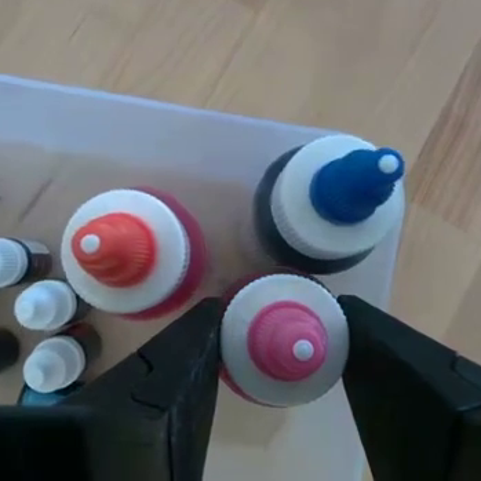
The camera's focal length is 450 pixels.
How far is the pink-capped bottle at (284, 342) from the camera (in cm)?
9.1
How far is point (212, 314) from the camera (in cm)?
9.1
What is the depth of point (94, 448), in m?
0.036
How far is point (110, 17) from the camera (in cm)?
20.1
